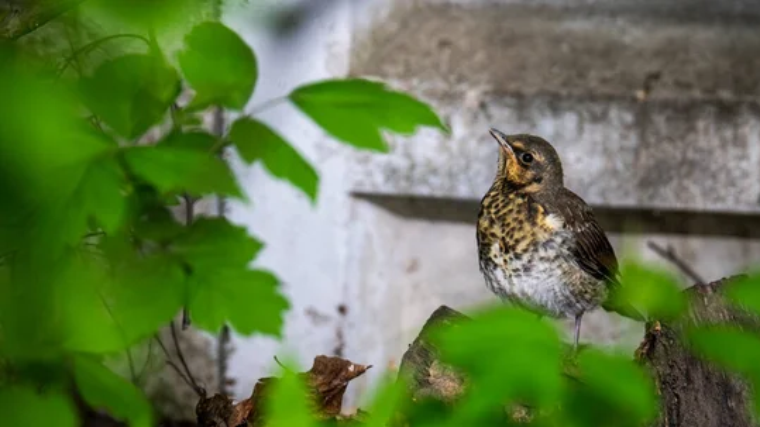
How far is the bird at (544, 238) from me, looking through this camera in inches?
45.1 inches

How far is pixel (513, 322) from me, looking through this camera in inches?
22.5 inches

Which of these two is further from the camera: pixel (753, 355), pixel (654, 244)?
pixel (654, 244)

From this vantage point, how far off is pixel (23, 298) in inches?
23.5 inches

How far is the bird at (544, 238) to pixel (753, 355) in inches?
22.8 inches

